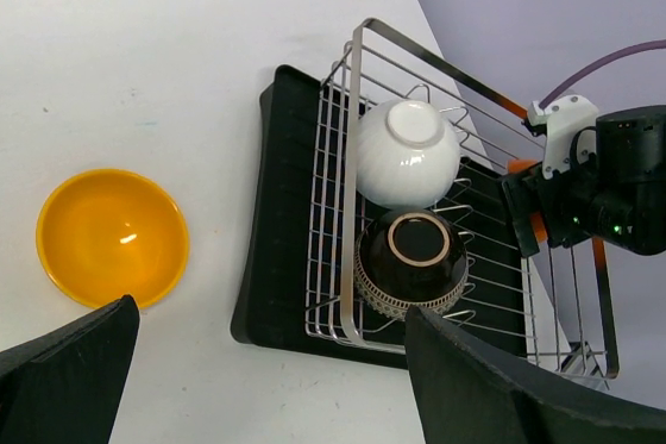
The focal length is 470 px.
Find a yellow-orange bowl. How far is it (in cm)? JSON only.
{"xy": [112, 236], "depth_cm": 38.4}
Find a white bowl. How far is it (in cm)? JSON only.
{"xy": [408, 149], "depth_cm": 42.7}
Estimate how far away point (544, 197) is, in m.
0.480
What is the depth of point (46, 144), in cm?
39.2
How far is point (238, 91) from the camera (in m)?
0.510
